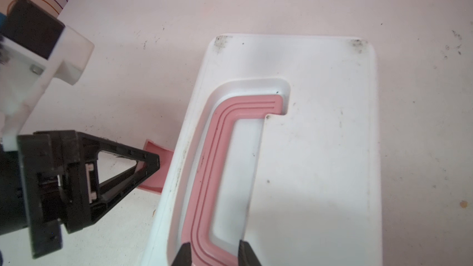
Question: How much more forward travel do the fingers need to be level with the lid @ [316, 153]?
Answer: 4.8 centimeters forward.

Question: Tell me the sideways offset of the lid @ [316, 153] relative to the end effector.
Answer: Around 7.3 centimeters to the right.

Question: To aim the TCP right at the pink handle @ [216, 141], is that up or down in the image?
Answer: Up, in its own frame.

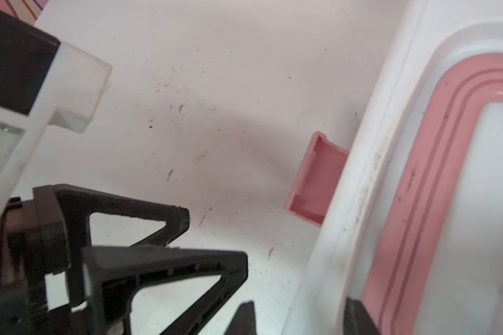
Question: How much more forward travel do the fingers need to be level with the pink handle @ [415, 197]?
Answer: 4.1 centimeters forward.

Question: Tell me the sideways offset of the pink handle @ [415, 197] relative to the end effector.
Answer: Around 4.9 centimeters to the right.

